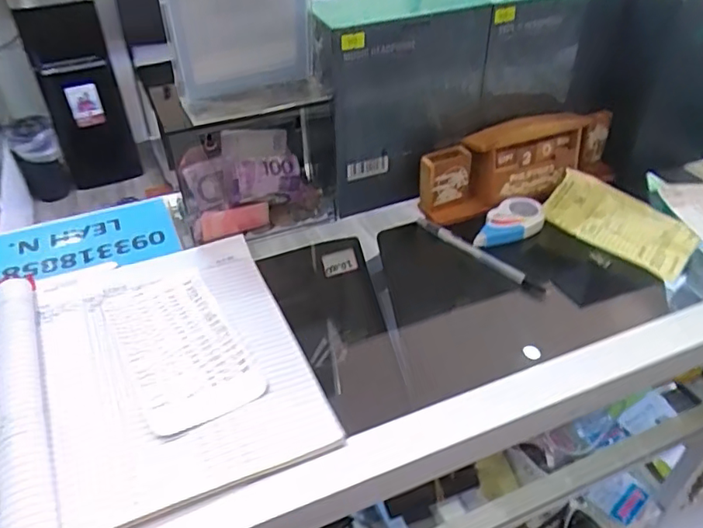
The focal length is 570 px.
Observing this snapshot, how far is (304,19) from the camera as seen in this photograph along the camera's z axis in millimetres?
491

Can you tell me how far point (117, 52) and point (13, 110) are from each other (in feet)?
1.51

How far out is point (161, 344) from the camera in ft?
1.48

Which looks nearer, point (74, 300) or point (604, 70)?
point (74, 300)

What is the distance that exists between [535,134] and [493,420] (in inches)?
12.52

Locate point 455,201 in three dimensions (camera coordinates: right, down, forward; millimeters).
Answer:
(109, -65, 595)

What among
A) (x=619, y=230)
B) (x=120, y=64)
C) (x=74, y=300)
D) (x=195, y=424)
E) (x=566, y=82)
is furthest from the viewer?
(x=120, y=64)

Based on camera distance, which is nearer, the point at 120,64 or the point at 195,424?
the point at 195,424

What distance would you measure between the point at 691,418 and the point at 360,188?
49.5 centimetres

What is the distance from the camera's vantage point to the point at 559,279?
2.464 feet

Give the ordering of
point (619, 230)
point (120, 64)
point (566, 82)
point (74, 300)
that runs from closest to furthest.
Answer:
1. point (74, 300)
2. point (619, 230)
3. point (566, 82)
4. point (120, 64)

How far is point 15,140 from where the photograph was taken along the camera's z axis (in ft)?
6.40

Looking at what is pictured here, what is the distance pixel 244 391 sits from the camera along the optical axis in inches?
16.55

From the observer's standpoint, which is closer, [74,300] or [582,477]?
[74,300]

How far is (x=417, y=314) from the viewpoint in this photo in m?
0.74

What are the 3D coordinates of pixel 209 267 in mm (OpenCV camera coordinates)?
(-132, 3, 526)

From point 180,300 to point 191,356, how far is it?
0.07m

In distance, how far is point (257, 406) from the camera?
1.352 feet

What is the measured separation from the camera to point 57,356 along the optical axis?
437 mm

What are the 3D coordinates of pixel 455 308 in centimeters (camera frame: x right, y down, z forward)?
(13.9, 6.0, 76.2)

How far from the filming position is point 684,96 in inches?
23.32

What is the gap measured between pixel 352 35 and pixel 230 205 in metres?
0.19

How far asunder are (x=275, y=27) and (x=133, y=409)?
32.3 centimetres
